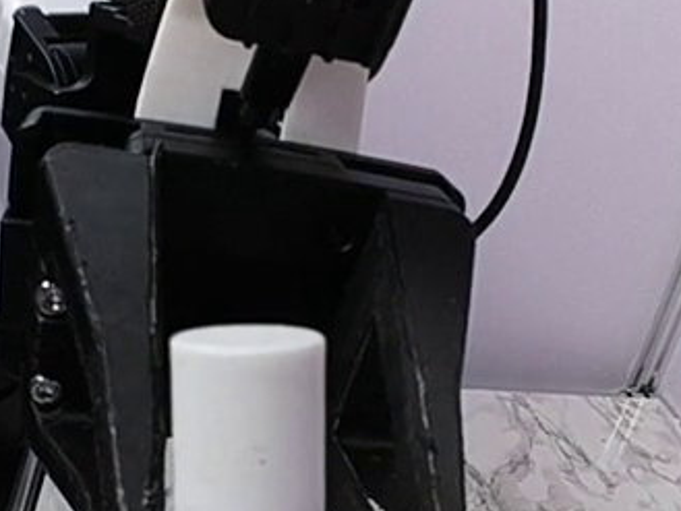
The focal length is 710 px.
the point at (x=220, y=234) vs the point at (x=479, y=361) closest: point at (x=220, y=234)
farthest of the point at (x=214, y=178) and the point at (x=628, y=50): point at (x=628, y=50)
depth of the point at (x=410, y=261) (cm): 13.2
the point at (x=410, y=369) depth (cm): 11.5
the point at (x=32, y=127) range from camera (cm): 13.4
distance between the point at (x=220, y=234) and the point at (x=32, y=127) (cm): 4.5
